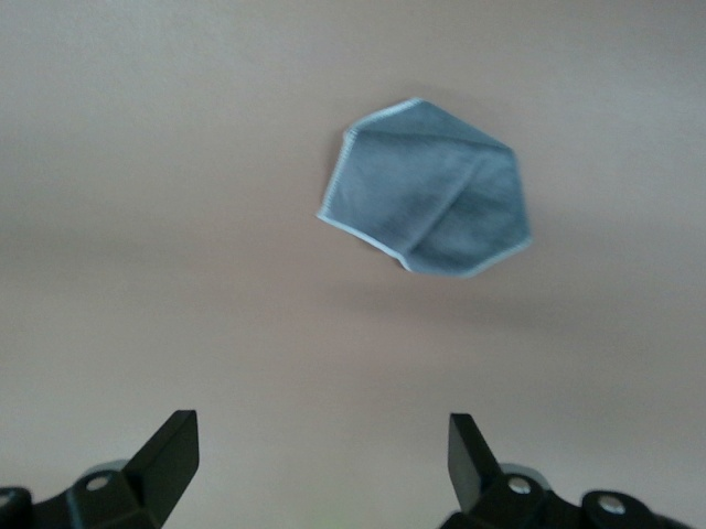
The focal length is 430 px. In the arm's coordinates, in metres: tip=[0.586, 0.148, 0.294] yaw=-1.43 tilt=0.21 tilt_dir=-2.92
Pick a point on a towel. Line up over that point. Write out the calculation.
Towel: at (425, 204)
Going straight down, the gripper lands at: (337, 232)
Gap right in the image ≈ 0.088 m
Gap up in the image ≈ 0.031 m
Image right, in the arm's axes = (cos(yaw), sin(yaw)) = (cos(-1.43), sin(-1.43)) = (0.140, -0.990)
Image up, in the arm's axes = (-sin(yaw), cos(yaw)) = (0.990, 0.140)
Move = gap right · image right + gap up · image up = 0.088 · (0.140, -0.990) + 0.031 · (0.990, 0.140) = (0.043, -0.083) m
New position = tip + move = (0.586, 0.148) + (0.043, -0.083) = (0.629, 0.065) m
Length of the move = √(0.043² + (-0.083)²) = 0.093 m
Lined up before the move (within 0.02 m)? 0.093 ≥ 0.02, so no
